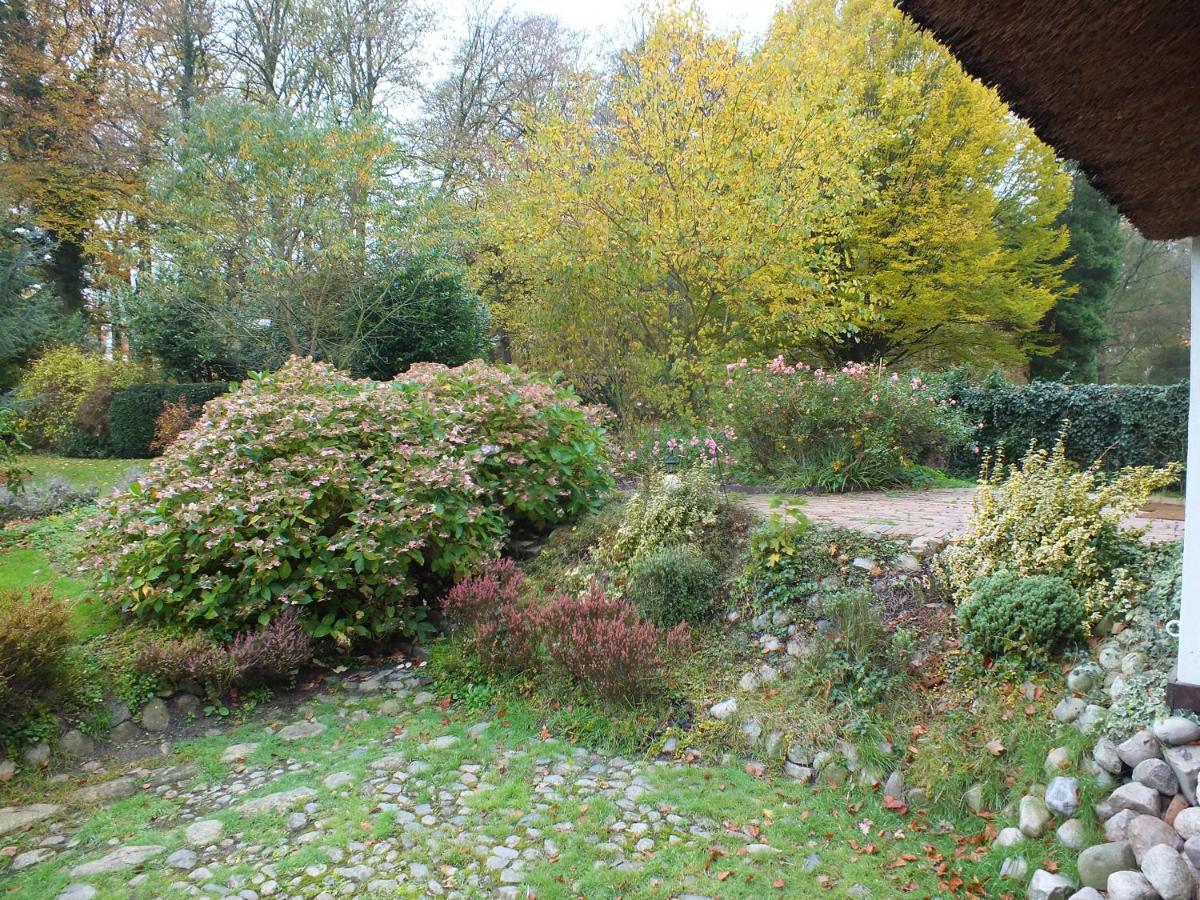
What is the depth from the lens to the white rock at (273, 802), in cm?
319.3
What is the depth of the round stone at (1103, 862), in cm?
242.8
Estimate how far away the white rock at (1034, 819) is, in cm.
272.1
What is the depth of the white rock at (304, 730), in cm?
396.1
